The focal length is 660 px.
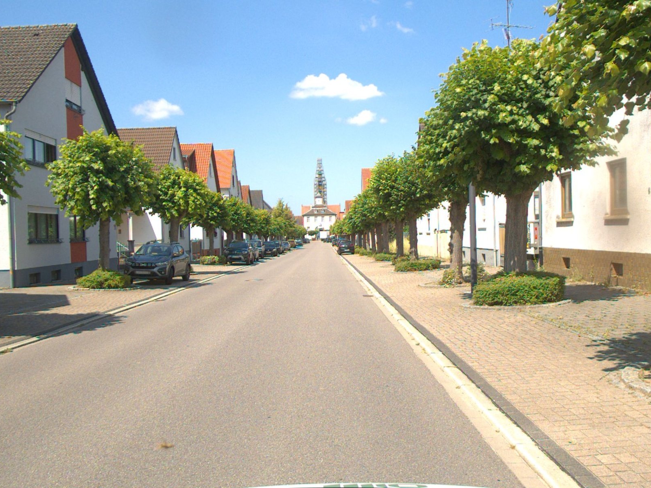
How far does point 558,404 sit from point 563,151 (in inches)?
299

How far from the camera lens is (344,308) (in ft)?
48.7

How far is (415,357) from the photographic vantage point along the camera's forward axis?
28.3 ft

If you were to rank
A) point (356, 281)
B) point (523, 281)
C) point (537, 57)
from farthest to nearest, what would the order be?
point (356, 281) → point (523, 281) → point (537, 57)

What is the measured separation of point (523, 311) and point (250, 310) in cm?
582

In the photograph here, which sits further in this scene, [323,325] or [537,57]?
[323,325]

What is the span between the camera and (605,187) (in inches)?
665

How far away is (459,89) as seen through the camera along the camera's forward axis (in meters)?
12.1

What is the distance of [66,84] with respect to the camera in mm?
28102

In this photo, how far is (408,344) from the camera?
9755mm

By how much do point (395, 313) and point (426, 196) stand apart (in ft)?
49.4

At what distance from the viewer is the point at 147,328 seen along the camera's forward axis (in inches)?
474

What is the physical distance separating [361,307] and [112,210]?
449 inches

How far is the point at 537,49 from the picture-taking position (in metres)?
6.15

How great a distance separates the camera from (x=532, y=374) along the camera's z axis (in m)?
7.18

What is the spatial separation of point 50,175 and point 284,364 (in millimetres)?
17179

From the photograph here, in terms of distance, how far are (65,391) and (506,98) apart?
9.19 meters

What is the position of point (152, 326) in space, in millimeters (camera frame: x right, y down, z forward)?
(-3246, 1472, 12412)

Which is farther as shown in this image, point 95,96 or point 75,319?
point 95,96

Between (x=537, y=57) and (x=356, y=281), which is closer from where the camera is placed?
(x=537, y=57)

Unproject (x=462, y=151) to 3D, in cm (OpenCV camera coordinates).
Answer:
(268, -172, 1278)

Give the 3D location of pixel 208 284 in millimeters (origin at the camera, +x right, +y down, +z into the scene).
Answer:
(-4315, 1412, 24271)

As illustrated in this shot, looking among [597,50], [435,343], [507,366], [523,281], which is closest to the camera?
[597,50]
